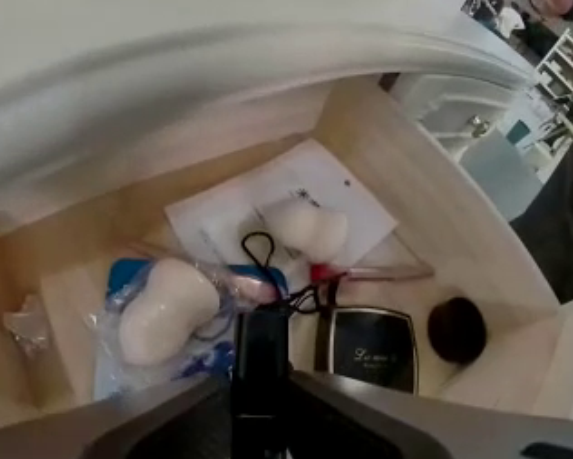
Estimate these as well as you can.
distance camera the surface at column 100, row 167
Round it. Its depth is about 6 inches.
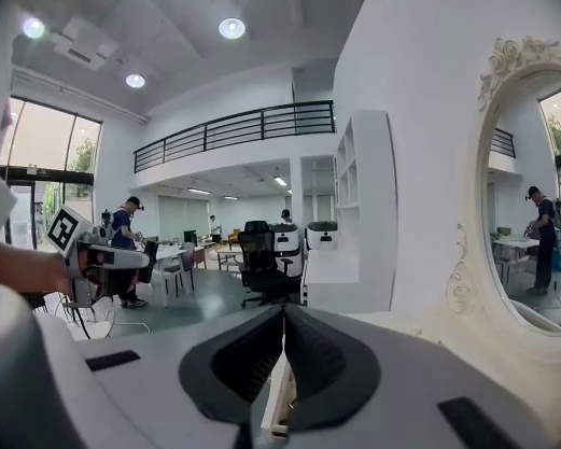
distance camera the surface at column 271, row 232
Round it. Its depth is about 94 inches.
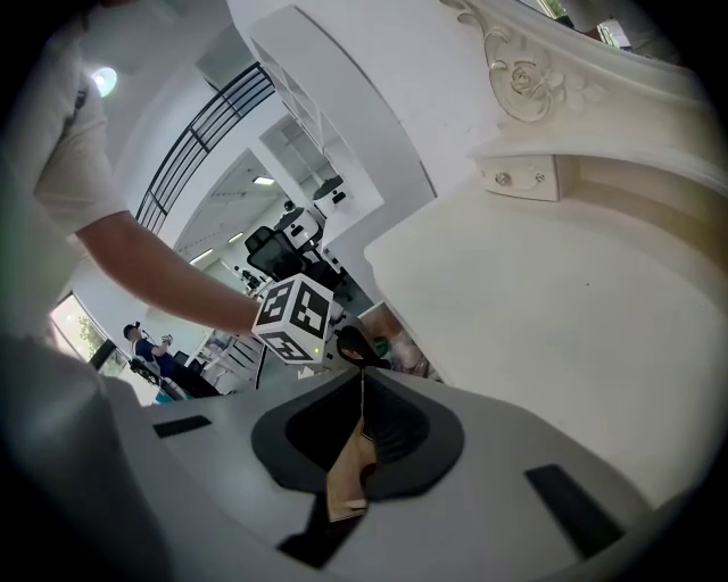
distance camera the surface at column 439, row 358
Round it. Its depth is about 6 inches.
